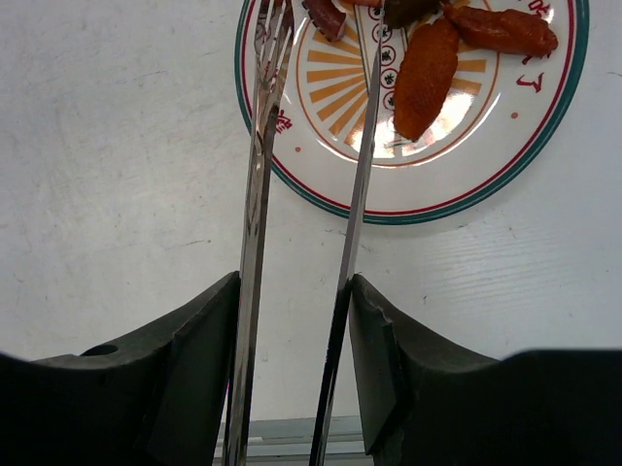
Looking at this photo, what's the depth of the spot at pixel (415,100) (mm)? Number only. 226
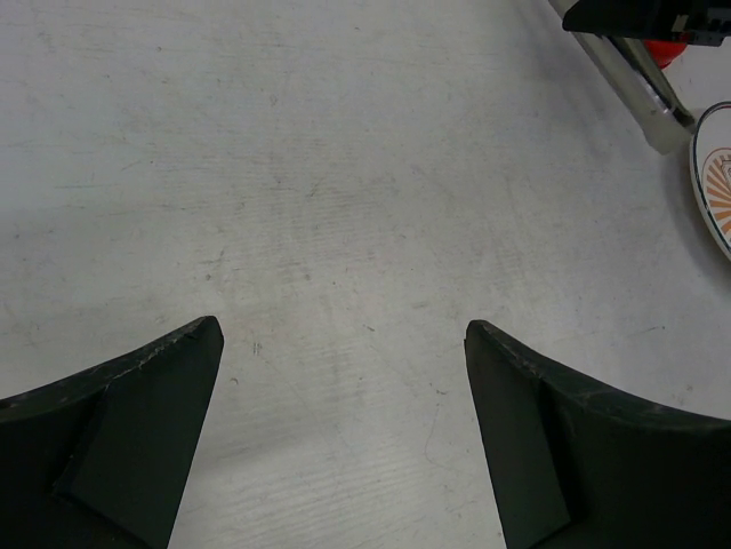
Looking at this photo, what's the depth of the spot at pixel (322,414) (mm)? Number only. 240
